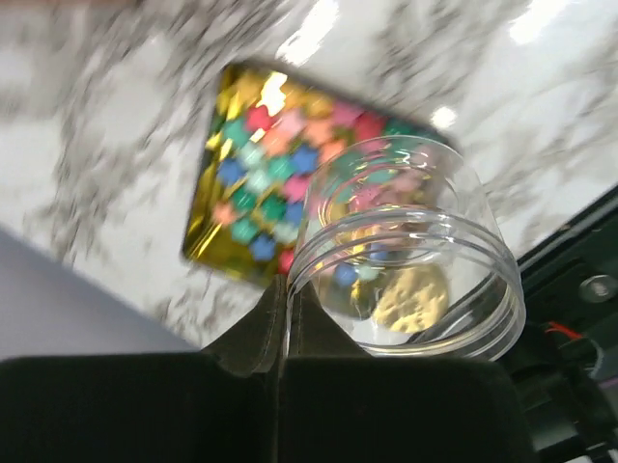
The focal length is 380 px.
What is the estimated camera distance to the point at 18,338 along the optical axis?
34.9 cm

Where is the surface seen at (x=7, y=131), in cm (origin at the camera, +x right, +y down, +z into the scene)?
(-27.3, -9.4, 33.5)

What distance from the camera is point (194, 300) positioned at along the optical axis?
40.9 centimetres

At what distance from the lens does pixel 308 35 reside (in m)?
0.28

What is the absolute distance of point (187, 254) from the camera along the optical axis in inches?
14.91

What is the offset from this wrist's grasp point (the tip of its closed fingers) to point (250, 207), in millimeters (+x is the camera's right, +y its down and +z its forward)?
(-47, -43, 181)

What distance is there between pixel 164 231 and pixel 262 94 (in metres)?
0.17

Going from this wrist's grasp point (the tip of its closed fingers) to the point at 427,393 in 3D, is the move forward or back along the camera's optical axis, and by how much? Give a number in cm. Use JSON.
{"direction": "back", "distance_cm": 11.7}

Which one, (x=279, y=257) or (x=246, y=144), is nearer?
(x=246, y=144)

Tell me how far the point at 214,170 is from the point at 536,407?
308 mm

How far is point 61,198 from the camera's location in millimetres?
363

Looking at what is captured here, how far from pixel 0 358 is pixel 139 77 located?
10.71 inches

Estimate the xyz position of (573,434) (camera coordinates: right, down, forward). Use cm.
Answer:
(17.1, 13.0, 24.4)

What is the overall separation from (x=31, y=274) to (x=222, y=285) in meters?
0.20

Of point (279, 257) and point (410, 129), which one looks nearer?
point (410, 129)

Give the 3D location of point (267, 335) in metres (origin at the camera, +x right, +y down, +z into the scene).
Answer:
(-0.010, 0.023, 0.087)

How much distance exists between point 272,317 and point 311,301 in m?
0.02

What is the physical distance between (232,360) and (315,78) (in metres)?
0.26

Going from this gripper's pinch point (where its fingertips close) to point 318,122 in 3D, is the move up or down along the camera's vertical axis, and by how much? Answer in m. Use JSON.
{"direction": "up", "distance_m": 0.106}

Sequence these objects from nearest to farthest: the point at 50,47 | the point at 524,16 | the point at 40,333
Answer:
the point at 524,16 < the point at 50,47 < the point at 40,333

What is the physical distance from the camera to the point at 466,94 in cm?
28.3

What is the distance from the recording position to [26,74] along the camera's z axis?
0.31m

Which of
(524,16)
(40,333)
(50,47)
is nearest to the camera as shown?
(524,16)

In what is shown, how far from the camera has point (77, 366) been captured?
3.3 cm

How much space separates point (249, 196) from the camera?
1.068ft

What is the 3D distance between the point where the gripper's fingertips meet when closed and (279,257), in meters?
0.20

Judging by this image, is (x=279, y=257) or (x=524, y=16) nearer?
(x=524, y=16)
